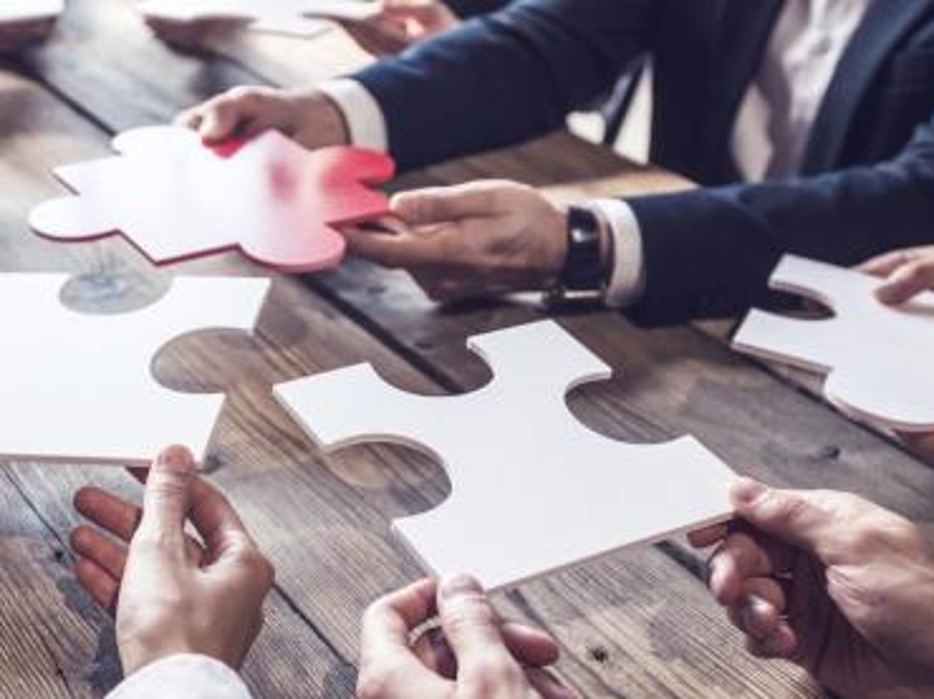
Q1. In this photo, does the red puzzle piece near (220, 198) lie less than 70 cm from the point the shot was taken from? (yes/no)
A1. no

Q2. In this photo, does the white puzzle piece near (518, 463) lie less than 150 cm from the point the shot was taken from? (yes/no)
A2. yes

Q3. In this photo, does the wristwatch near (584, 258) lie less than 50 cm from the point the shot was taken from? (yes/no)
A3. no

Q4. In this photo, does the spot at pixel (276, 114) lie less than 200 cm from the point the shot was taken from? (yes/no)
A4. yes

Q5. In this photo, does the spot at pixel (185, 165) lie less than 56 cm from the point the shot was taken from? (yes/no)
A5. no

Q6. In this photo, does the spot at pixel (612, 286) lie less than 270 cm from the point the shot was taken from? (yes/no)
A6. yes

